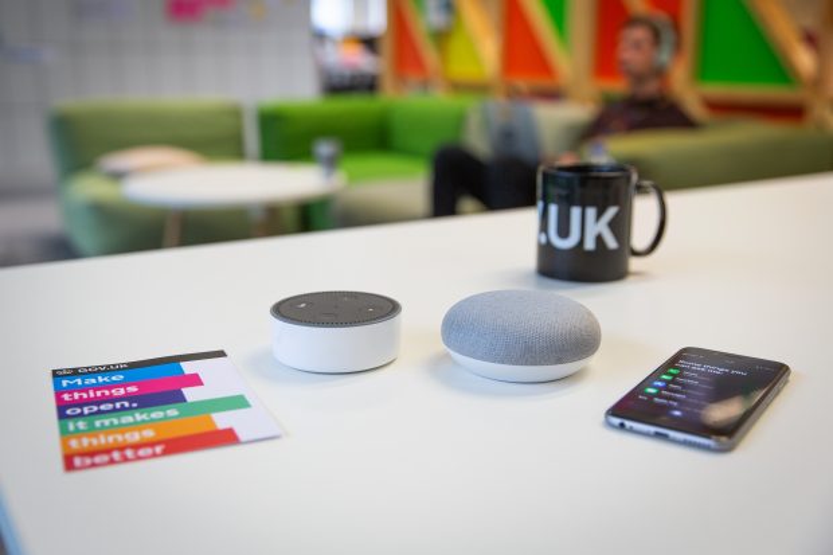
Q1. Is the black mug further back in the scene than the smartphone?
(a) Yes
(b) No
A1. a

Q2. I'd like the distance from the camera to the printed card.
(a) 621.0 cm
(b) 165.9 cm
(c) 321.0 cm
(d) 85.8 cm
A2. d

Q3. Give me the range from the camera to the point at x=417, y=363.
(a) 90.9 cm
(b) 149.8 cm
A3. a

